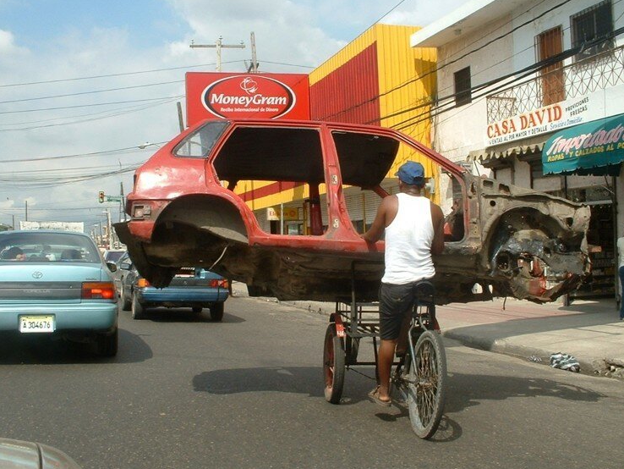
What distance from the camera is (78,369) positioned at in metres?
7.53

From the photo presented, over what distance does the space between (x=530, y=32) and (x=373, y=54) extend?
5681 millimetres

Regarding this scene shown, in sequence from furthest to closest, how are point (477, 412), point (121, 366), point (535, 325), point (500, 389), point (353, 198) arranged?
point (353, 198), point (535, 325), point (121, 366), point (500, 389), point (477, 412)

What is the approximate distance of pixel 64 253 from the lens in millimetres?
8453

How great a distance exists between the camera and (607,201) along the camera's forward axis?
47.5 feet

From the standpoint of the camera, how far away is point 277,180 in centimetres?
771

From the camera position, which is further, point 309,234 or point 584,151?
point 584,151

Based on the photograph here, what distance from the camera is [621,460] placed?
440cm

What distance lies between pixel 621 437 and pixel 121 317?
11.3m

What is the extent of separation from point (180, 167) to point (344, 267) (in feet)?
5.11

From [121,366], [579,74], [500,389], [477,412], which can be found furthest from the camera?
[579,74]

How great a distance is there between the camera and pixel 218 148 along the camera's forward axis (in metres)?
5.64

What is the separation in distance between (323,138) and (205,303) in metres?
8.38

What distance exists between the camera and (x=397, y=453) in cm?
442

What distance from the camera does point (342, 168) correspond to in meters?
7.52

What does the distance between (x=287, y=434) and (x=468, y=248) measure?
2030 millimetres

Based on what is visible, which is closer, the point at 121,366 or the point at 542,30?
the point at 121,366

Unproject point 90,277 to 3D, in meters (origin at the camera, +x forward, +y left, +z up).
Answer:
(7.80, 2.45, -0.47)

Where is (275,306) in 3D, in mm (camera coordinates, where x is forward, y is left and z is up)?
(17833, 933, -1812)

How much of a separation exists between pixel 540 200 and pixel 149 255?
3.30 m

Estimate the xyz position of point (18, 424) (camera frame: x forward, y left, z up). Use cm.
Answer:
(510, 213, -138)

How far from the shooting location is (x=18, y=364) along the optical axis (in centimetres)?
775

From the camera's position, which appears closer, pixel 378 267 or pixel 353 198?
pixel 378 267
